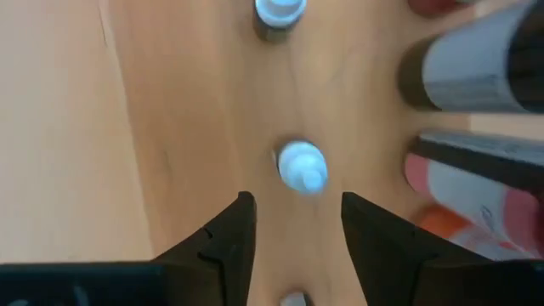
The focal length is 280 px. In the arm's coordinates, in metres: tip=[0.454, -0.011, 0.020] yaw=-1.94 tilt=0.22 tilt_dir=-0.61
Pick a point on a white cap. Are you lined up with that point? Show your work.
White cap: at (301, 158)
Where the gripper would land: (291, 184)
Offset right in the image ≈ 0.001 m
Offset up in the image ≈ 0.017 m
Image right, in the arm's axes = (cos(yaw), sin(yaw)) = (cos(-1.94), sin(-1.94)) = (-0.361, -0.933)
Image up, in the arm's axes = (-sin(yaw), cos(yaw)) = (0.933, -0.361)
Move = offset right × image right + offset up × image up = 0.001 × (-0.361, -0.933) + 0.017 × (0.933, -0.361) = (0.016, -0.007) m
Goal = tip + move = (0.454, -0.011) + (0.016, -0.007) = (0.470, -0.018) m
Distance to move = √(0.016² + (-0.007)²) = 0.017 m
Lined up (within 0.02 m)? 0.017 < 0.02, so yes
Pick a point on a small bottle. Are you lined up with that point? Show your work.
Small bottle: at (278, 13)
Where the gripper would land: (291, 184)
Offset right in the image ≈ -0.009 m
Offset up in the image ≈ 0.068 m
Image right, in the arm's axes = (cos(yaw), sin(yaw)) = (cos(-1.94), sin(-1.94)) = (-0.361, -0.933)
Image up, in the arm's axes = (-sin(yaw), cos(yaw)) = (0.933, -0.361)
Move = offset right × image right + offset up × image up = -0.009 × (-0.361, -0.933) + 0.068 × (0.933, -0.361) = (0.067, -0.016) m
Goal = tip + move = (0.454, -0.011) + (0.067, -0.016) = (0.521, -0.027) m
Distance to move = √(0.067² + (-0.016)²) = 0.069 m
Lined up (within 0.02 m)? 0.069 ≥ 0.02, so no
